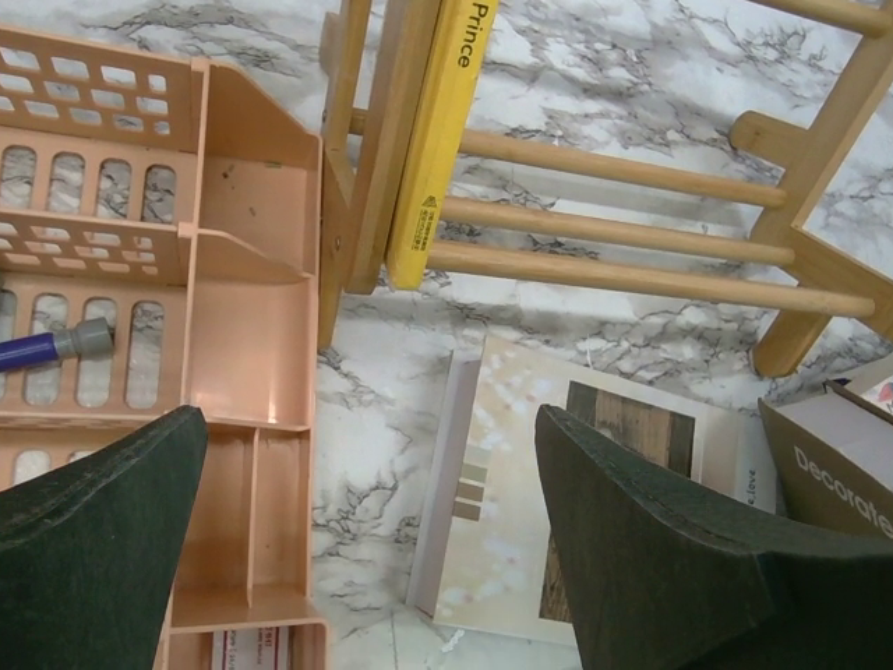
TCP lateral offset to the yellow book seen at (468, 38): Right by 3.0cm.
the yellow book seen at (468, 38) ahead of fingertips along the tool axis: 11.4cm.
